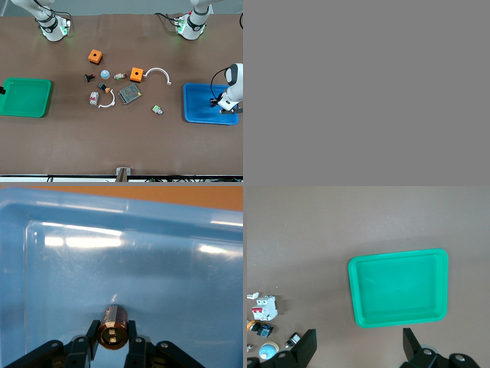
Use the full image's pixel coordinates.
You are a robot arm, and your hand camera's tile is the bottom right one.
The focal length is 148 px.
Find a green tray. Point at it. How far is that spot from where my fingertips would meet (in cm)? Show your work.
Where the fingertips would meet: pixel (359, 331), depth ≈ 16.4 cm
Green tray: pixel (399, 288), depth ≈ 53.2 cm
Forward = object depth - fingertip depth = 53.2 - 16.4 = 36.8 cm
Right of the fingertips ≈ 11.8 cm
Down from the fingertips ≈ -1.9 cm
Straight-line distance = sqrt(forward^2 + right^2 + down^2) = sqrt(36.8^2 + 11.8^2 + (-1.9)^2) = 38.7 cm
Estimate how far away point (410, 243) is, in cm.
49.4
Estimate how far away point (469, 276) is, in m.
0.522
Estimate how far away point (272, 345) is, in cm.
56.7
